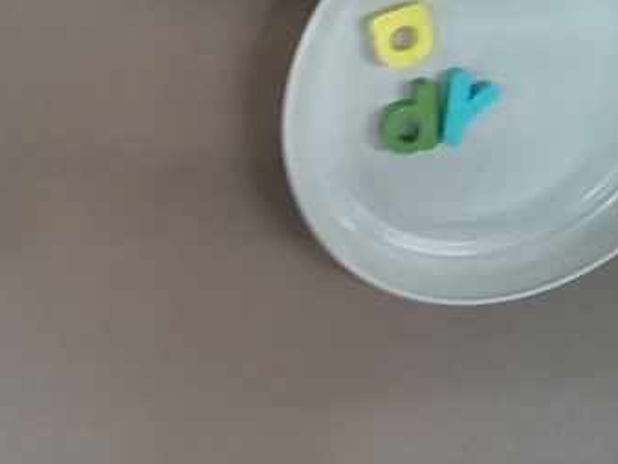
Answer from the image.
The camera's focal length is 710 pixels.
Operator: How far from the camera would you say the spot at pixel (x=246, y=391) is (m)? Just the number.
Robot: 0.400
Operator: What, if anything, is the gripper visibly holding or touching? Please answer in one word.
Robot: Nothing
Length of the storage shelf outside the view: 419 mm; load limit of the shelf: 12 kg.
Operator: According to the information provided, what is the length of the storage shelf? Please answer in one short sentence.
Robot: The storage shelf is 419 mm long.
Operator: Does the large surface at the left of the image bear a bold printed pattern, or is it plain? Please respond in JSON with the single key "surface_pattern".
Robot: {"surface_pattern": "plain"}
Operator: Tell me the distance from the viewpoint to the spot at pixel (x=43, y=327). [m] Just the number.
Robot: 0.356
Operator: the depth at the beige plate located at (x=595, y=195) (m)? Just the number.
Robot: 0.362
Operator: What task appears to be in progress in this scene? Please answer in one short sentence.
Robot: The task appears to involve picking up or placing small coloured letters on a plate.
